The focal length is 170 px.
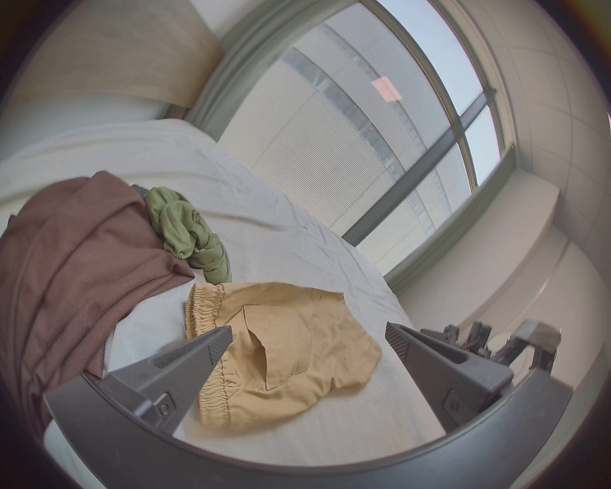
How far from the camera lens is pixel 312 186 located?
4.028 feet

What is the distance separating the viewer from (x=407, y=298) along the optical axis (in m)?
1.809

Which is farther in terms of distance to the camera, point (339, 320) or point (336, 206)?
point (336, 206)

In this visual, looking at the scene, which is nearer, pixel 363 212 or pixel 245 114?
pixel 245 114

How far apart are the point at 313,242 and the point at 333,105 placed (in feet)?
3.264

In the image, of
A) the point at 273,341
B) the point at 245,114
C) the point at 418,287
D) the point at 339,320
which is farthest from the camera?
the point at 418,287

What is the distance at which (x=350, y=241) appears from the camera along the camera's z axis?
1487 millimetres

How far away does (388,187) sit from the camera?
1.373 meters

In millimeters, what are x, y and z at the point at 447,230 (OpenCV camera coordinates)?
(1598, -162, 1488)

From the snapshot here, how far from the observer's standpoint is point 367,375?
30.0 centimetres

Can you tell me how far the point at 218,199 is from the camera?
439 millimetres

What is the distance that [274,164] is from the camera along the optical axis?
108.1 centimetres

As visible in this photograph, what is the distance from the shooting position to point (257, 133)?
3.103 ft

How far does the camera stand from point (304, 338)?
0.897 feet

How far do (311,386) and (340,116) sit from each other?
1.403 metres

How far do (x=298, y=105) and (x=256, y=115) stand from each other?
293mm

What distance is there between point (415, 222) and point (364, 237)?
630 mm

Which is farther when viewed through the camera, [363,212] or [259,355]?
[363,212]

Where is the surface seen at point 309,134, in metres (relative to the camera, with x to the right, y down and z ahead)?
(0.027, -0.775, 1.024)

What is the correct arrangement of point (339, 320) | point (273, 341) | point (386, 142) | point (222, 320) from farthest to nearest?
point (386, 142) > point (339, 320) > point (273, 341) > point (222, 320)

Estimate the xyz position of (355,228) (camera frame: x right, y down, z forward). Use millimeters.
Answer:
(469, -154, 1506)

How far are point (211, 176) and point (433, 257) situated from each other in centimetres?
222.5

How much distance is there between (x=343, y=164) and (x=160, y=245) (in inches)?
50.88
